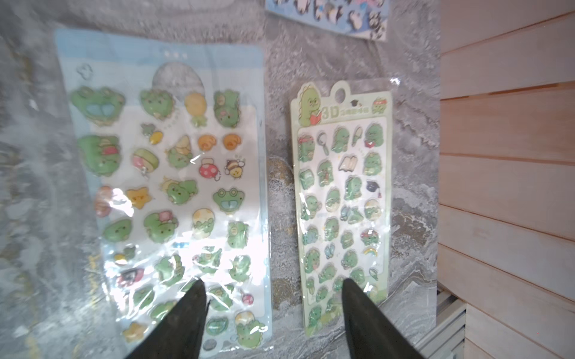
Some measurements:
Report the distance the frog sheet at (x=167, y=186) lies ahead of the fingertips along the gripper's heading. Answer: 1.7in
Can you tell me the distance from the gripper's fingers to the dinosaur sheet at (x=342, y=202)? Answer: 4.0in
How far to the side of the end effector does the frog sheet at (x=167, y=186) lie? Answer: left by 2.6in
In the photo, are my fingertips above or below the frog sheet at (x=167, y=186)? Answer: below
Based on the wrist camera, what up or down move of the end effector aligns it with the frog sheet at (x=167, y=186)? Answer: up by 1.2in
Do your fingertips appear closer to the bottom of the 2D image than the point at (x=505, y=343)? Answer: no
